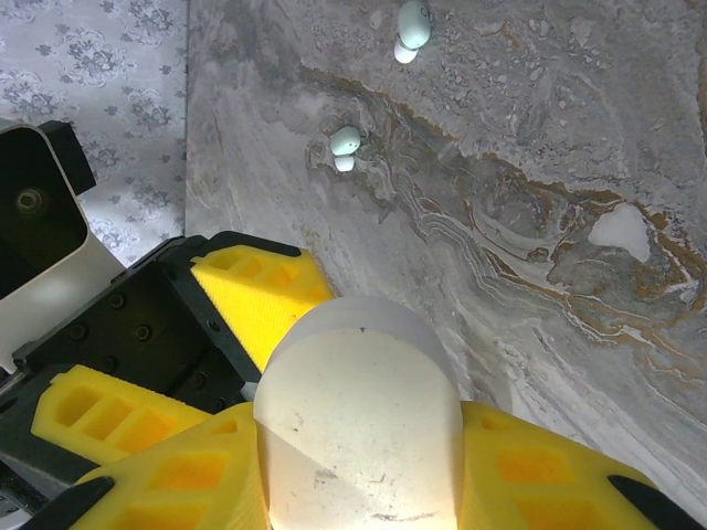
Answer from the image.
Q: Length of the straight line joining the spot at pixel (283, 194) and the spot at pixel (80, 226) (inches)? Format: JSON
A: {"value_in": 8.6}
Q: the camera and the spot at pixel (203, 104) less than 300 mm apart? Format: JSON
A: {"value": false}
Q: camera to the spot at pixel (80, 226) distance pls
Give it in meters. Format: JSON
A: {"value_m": 0.144}
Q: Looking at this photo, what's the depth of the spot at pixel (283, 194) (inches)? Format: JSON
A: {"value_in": 14.0}
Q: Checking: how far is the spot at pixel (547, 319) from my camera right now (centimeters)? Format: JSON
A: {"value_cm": 18.1}
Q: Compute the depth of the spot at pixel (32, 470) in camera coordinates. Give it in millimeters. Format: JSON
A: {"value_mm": 98}
